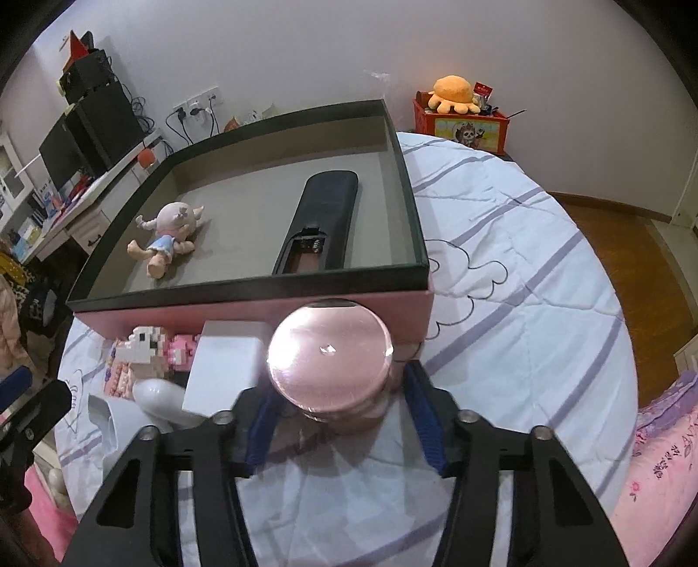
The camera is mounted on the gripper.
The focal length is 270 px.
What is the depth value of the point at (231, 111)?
81.7 cm

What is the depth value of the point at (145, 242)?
22.8 cm

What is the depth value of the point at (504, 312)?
12.8 cm

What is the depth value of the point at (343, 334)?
9.2 cm

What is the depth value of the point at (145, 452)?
5.3 cm

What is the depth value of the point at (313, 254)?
16.0 cm

